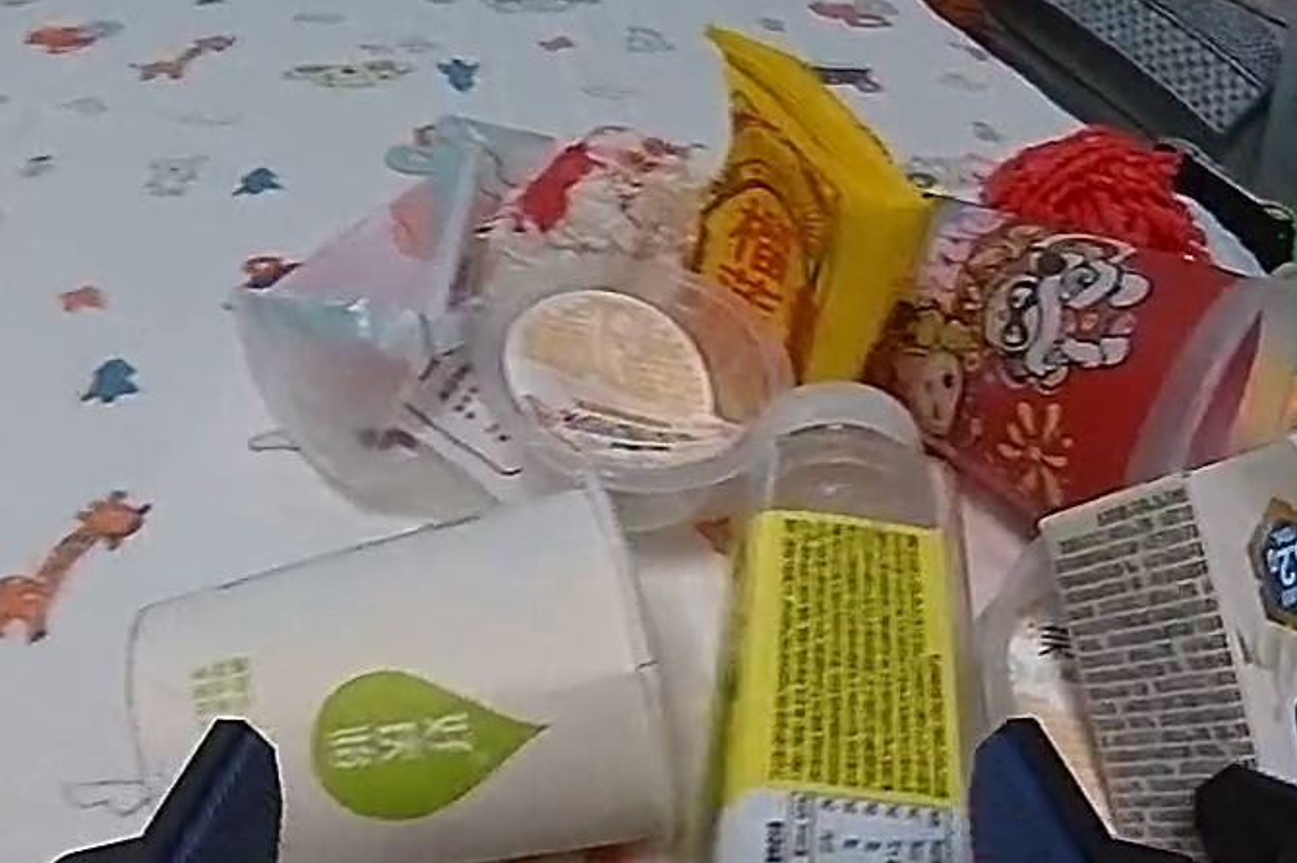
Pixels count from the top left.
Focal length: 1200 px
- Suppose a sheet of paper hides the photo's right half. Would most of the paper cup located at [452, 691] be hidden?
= no
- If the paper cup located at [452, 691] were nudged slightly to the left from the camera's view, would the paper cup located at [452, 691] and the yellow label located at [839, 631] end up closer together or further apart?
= further apart
